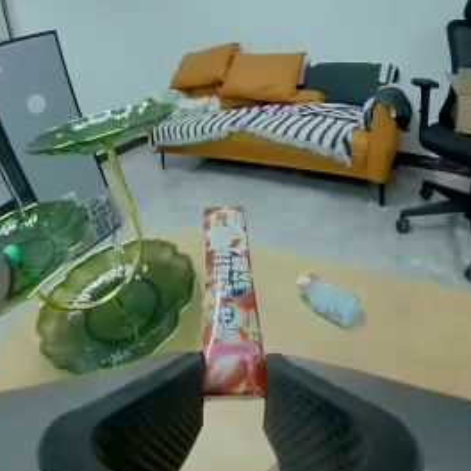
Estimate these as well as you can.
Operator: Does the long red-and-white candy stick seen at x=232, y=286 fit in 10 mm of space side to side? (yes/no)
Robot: no
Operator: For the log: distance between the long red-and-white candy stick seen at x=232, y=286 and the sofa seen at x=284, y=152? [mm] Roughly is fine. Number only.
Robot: 1369
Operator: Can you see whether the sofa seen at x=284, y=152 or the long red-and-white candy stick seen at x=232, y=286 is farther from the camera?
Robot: sofa
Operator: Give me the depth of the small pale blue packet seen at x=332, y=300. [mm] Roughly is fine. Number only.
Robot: 320
